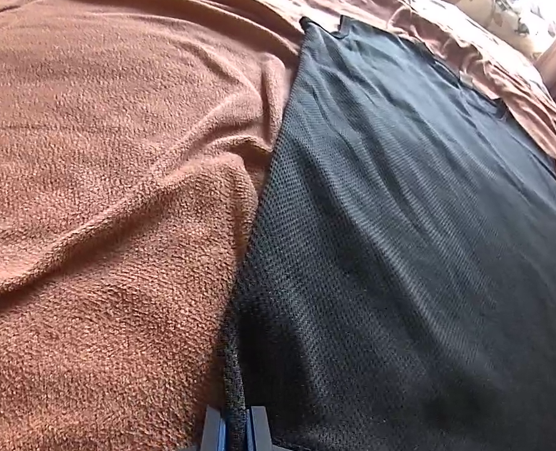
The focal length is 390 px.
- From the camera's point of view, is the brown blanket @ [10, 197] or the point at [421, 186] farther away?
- The point at [421, 186].
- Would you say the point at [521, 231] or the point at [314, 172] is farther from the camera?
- The point at [521, 231].
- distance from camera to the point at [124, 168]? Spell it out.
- Sixteen centimetres.
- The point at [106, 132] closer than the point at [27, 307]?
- Nope.
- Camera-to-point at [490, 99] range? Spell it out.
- Fifty-four centimetres.
